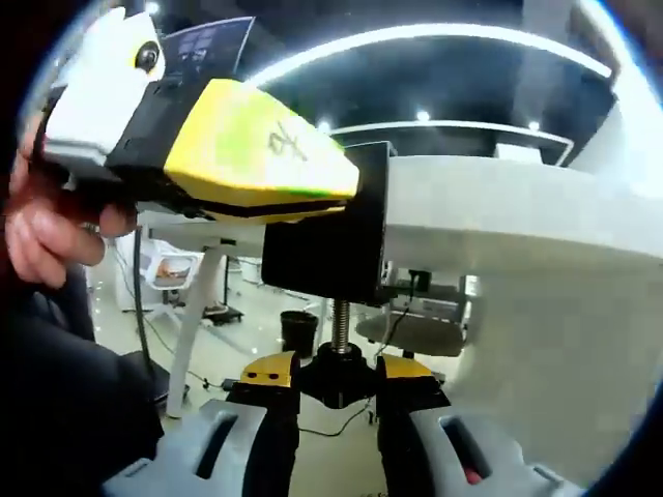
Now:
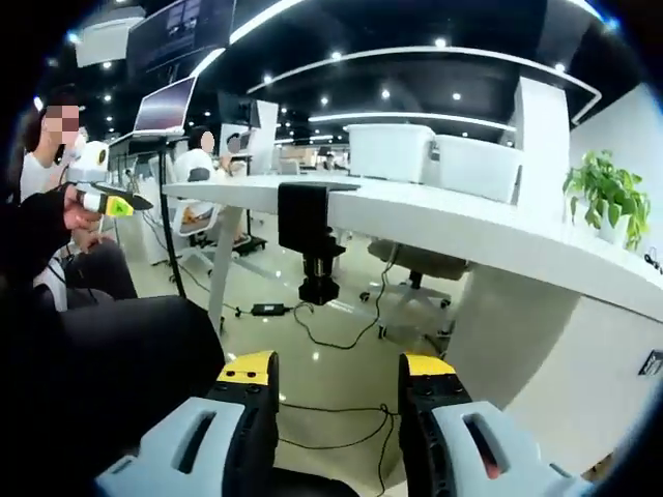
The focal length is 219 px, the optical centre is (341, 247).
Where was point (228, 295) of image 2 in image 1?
[196, 363]
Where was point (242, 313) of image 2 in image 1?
[211, 385]
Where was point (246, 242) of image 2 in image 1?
[221, 312]
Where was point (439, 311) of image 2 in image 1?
hidden
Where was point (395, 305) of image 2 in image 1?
hidden
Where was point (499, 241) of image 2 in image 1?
moved
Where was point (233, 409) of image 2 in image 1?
on the gripper
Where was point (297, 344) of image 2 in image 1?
hidden
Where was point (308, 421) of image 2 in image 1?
out of view
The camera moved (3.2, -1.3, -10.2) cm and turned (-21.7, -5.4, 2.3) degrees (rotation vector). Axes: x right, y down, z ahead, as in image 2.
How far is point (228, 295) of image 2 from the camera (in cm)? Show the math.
Same point in image 1: (196, 363)
Lens distortion: too large to triangulate
Estimated depth ≈ 128.2 cm
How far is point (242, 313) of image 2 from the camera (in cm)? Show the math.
Same point in image 1: (211, 385)
Lens distortion: too large to triangulate
Estimated depth ≈ 114.4 cm
